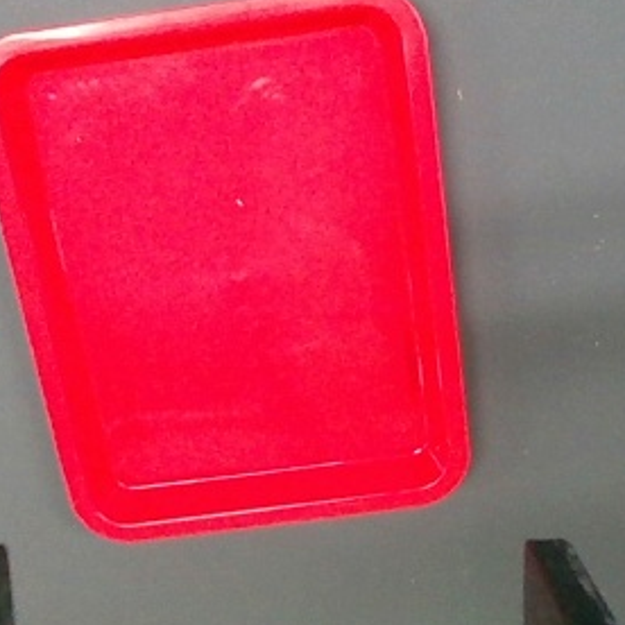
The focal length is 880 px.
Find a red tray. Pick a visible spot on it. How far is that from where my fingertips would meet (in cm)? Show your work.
Where the fingertips would meet: at (271, 599), depth ≈ 16.4 cm
Red tray: at (216, 173), depth ≈ 54.0 cm
Ahead = object depth − fingertip depth = 54.0 − 16.4 = 37.6 cm
Right of the fingertips ≈ -5.7 cm
Down from the fingertips ≈ -12.0 cm
Total distance = √(ahead² + right² + down²) = √(37.6² + (-5.7)² + (-12.0)²) = 39.9 cm
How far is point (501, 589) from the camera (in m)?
0.625
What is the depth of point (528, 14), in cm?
51.6
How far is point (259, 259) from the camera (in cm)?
55.5
